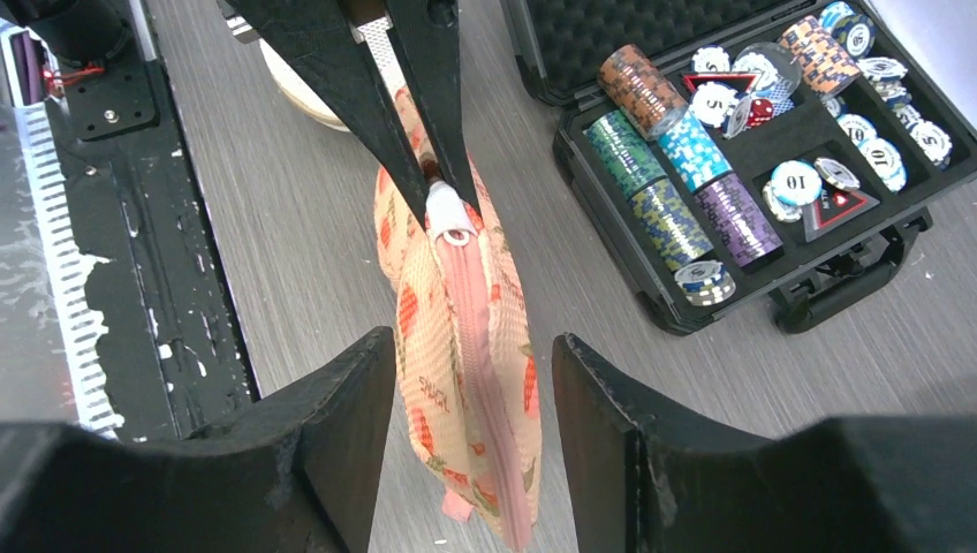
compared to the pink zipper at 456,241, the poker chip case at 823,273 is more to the right in this shot.
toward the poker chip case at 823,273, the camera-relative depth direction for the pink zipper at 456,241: farther
